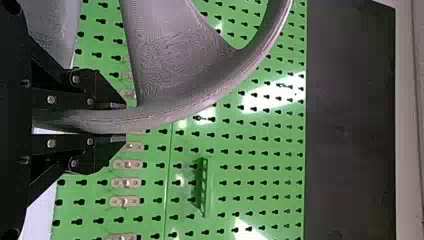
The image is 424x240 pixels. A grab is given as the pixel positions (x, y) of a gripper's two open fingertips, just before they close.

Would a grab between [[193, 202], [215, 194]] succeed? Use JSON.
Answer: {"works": true}

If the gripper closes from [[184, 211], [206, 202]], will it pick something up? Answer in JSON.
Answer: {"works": false, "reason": "off_balance"}

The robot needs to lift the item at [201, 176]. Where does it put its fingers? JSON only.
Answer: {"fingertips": [[195, 183], [216, 184]]}

